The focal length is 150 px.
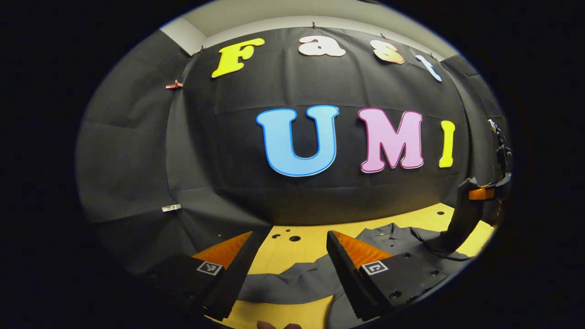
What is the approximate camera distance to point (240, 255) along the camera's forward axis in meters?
0.090

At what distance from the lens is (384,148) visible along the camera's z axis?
0.539 m

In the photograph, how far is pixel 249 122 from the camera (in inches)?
22.51

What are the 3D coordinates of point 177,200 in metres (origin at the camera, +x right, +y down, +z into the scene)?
(-0.562, 0.184, 0.534)

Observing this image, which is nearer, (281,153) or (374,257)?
(374,257)

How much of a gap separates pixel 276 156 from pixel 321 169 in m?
0.193

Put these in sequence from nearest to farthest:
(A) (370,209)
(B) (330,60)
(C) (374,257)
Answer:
1. (C) (374,257)
2. (B) (330,60)
3. (A) (370,209)

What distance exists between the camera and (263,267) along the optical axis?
40.8cm

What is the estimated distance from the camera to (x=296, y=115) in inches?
21.80

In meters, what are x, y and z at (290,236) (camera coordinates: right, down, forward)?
(-0.009, 0.381, 0.636)

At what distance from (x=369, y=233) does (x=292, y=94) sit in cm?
76.2

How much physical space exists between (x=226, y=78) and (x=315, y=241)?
37.91 inches

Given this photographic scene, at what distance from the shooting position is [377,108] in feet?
1.686

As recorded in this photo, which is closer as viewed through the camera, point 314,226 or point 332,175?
point 332,175

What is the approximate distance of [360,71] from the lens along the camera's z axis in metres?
0.492

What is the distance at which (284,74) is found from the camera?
0.524m

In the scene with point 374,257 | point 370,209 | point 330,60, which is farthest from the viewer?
point 370,209

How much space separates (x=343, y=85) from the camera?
517 mm

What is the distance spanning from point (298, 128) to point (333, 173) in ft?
0.845

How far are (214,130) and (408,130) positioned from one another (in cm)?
91.3

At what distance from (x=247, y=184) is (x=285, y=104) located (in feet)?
1.420

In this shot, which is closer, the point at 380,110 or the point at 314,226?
the point at 380,110

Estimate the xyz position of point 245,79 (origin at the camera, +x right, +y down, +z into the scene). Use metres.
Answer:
(-0.214, -0.460, 0.532)
